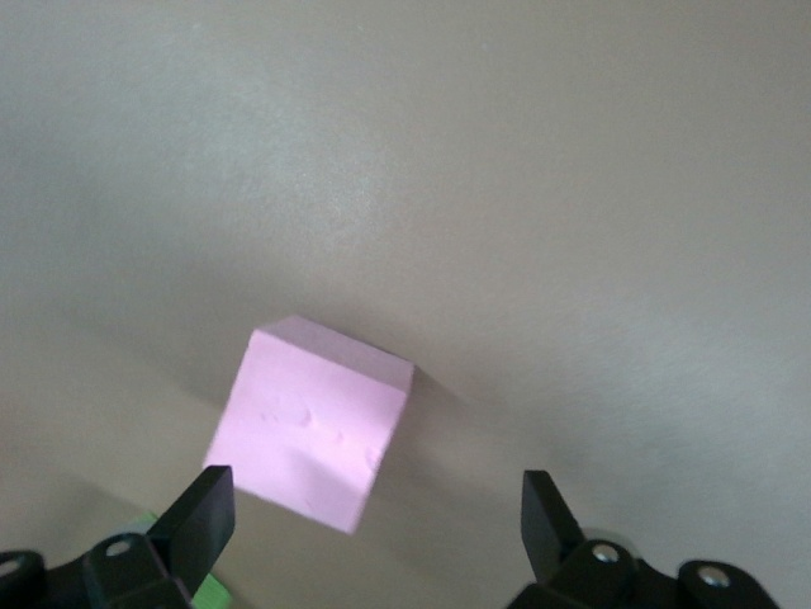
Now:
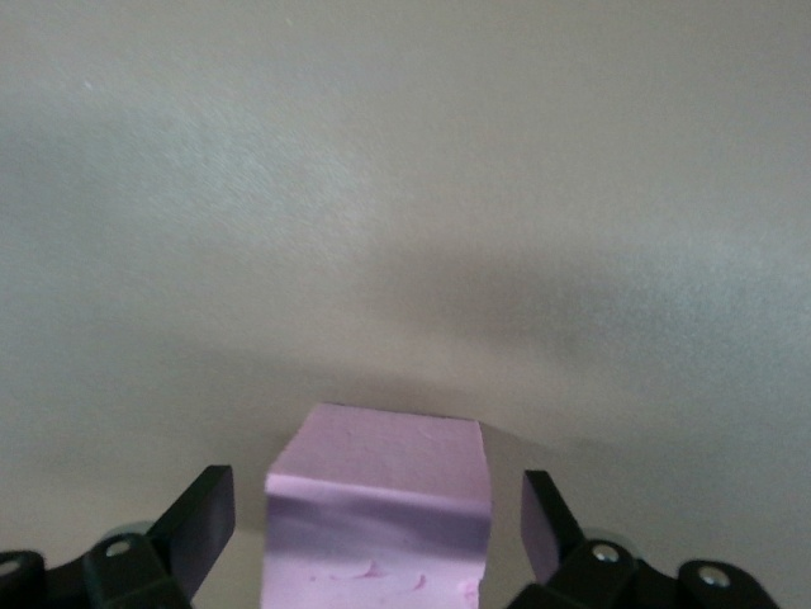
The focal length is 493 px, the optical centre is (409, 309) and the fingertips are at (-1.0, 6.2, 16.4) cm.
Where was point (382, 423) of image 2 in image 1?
[341, 339]
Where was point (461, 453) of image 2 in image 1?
[394, 369]
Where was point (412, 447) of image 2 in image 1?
[359, 355]
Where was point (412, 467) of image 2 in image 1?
[356, 362]
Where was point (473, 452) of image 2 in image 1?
[402, 371]
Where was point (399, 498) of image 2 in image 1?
[342, 371]
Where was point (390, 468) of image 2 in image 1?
[340, 357]
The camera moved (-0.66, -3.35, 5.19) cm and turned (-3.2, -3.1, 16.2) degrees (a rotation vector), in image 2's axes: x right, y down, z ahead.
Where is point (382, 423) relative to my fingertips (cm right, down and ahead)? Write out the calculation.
Same point in image 1: (341, 339)
Lens distortion: small
Corrected for the turn = (341, 339) rotated by (3.2, 3.1, -16.2) degrees = (375, 326)
Parallax in y = 326 - 423 = -97 px
Pixels from centre = 326 - 309 = 17 px
Depth = (focal length · move down - pixels from centre · move ahead) / parallax = (493 · (-3.35) - 17 · 5.19) / (-97) = (-1651.55 - 88.23) / (-97) = -1739.78 / (-97) = 17.9 cm
Right of the camera = (x - centre x) · depth / focal length = (382 - 409) · 17.9 / 493 = -1.0 cm
Down from the camera = (y - centre y) · depth / focal length = (423 - 309) · 17.9 / 493 = 4.1 cm
From the fingertips = (right, down, depth) - fingertips = (-1.0, 4.1, 17.9) - (-1.0, 6.2, 16.4) = (0.0, -2.1, 1.5) cm
Would closing now pinch that exact spot? no
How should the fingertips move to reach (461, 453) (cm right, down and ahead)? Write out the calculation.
Same point in image 1: (394, 369)
Lens distortion: small
Corrected for the turn = (394, 369) rotated by (3.2, 3.1, -16.2) degrees = (434, 340)
Parallax in y = 340 - 453 = -113 px
Pixels from centre = 340 - 309 = 31 px
Depth = (focal length · move down - pixels from centre · move ahead) / parallax = (493 · (-3.35) - 31 · 5.19) / (-113) = (-1651.55 - 160.89) / (-113) = -1812.44 / (-113) = 16.0 cm
Right of the camera = (x - centre x) · depth / focal length = (461 - 409) · 16.0 / 493 = 1.7 cm
Down from the camera = (y - centre y) · depth / focal length = (453 - 309) · 16.0 / 493 = 4.7 cm
From the fingertips = (right, down, depth) - fingertips = (1.7, 4.7, 16.0) - (-1.0, 6.2, 16.4) = (2.7, -1.5, -0.4) cm
Would closing now pinch that exact spot? maybe
